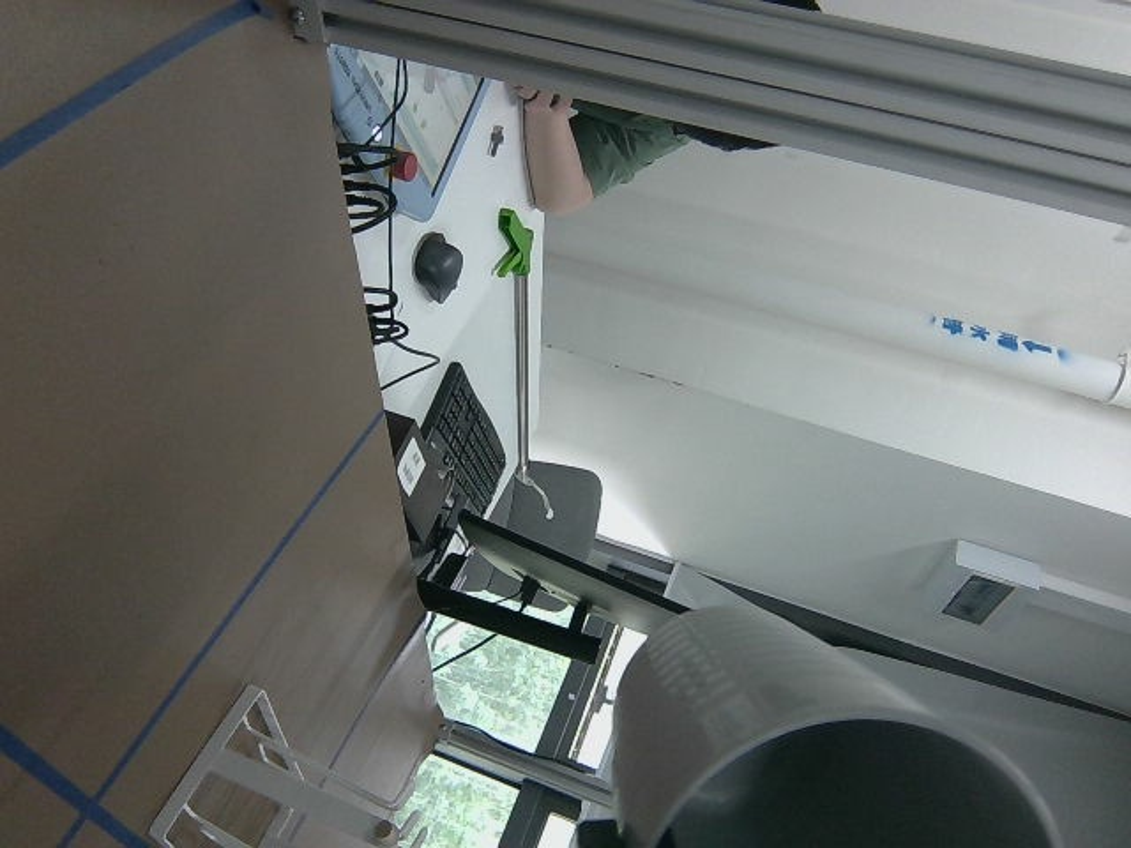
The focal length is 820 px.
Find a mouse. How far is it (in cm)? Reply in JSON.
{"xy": [437, 264], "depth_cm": 100.8}
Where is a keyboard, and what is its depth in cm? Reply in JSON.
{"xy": [456, 428], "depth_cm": 127.2}
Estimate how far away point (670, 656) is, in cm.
26.6
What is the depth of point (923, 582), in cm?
262.6
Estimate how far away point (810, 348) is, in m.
2.482
